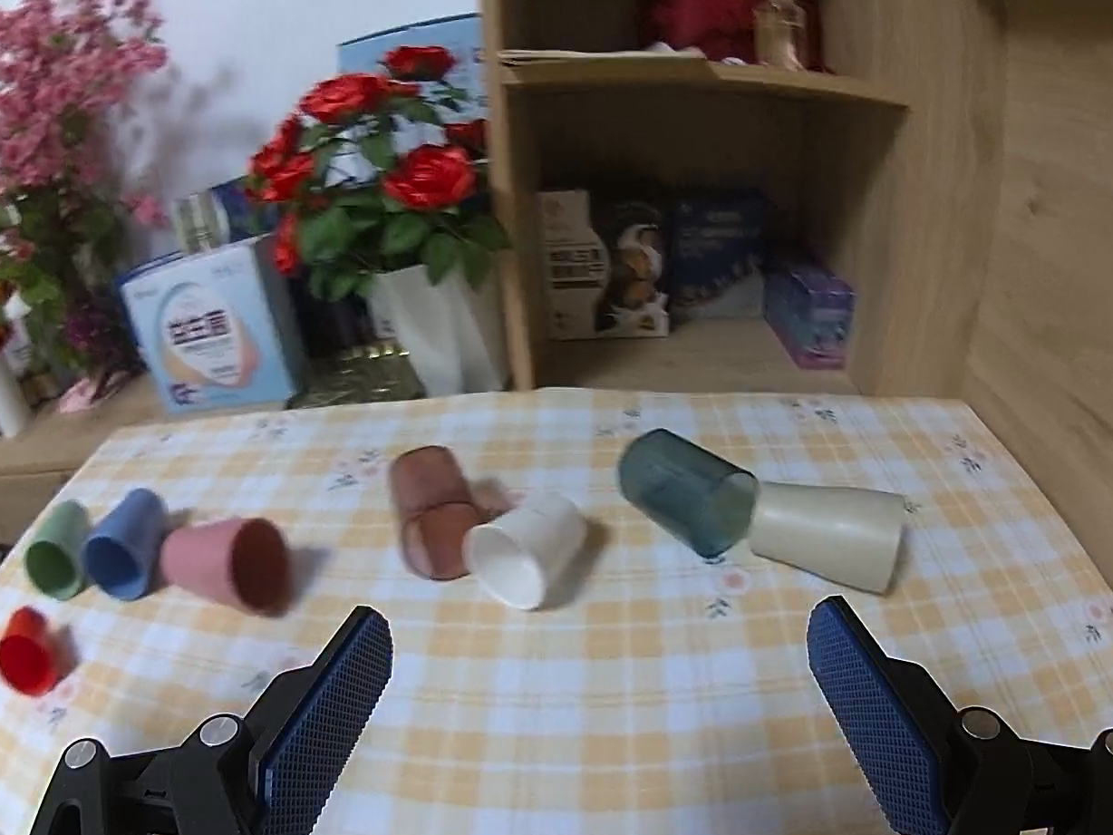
<question>Next: overall length of the white cup at (536, 564). Give it in millimetres.</question>
<answer>84 mm</answer>
<question>Distance of the brown translucent cup at (434, 506) from the lens, in millimetres?</question>
<answer>363 mm</answer>
<question>the white cup at (536, 564) how wide
Give it in millimetres.</question>
<answer>57 mm</answer>
<question>If I drew a straight line from the pink cup at (238, 564) to the brown translucent cup at (434, 506), how long would it be, in millimetres?</question>
<answer>159 mm</answer>
